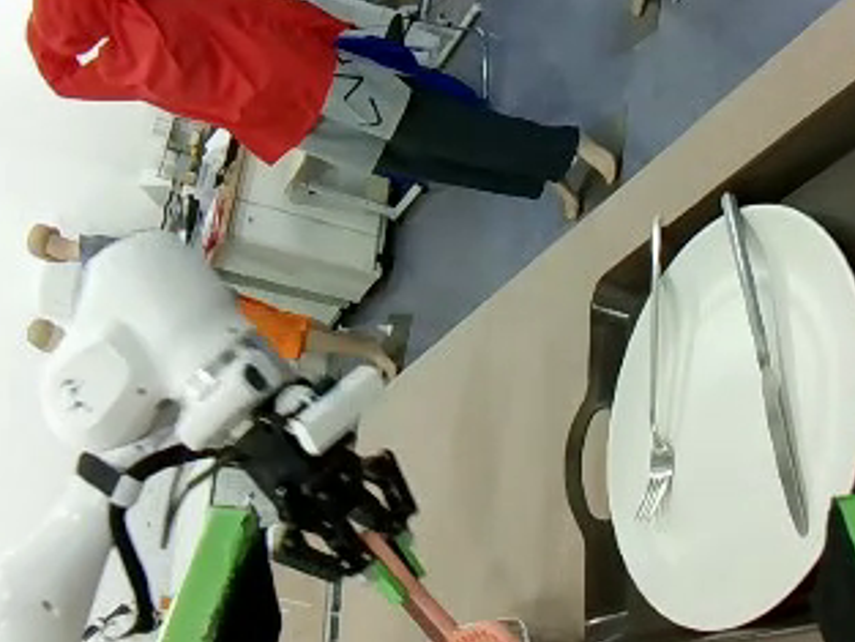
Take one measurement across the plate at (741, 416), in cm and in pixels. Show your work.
True span ~ 25.5 cm
Edge pixels: (697, 628), (782, 205)
Apparent span = sqrt((782 - 697)**2 + (628 - 205)**2) = 431 px
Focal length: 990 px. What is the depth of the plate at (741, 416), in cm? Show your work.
Distance from the camera = focal length * true span / apparent span = 990 * 25.5 / 431 = 58.6 cm
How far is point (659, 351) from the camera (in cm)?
66.6
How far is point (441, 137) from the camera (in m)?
2.40
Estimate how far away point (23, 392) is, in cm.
469.3
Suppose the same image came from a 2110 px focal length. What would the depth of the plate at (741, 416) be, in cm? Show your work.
Distance from the camera = focal length * true span / apparent span = 2110 * 25.5 / 431 = 124.8 cm
